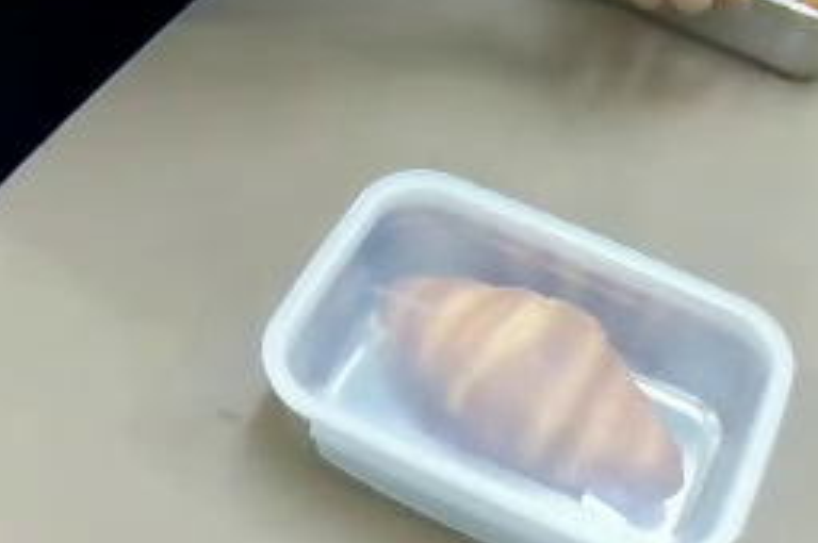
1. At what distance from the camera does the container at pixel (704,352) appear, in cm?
The camera is 47.1 centimeters from the container at pixel (704,352).
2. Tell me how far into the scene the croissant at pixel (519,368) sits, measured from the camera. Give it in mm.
Roughly 459 millimeters from the viewpoint.
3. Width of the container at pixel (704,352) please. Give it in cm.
Around 13.3 centimeters, I'd say.
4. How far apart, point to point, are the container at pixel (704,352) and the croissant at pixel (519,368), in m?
~0.081 meters
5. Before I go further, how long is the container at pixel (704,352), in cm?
It's about 19.7 centimeters long.
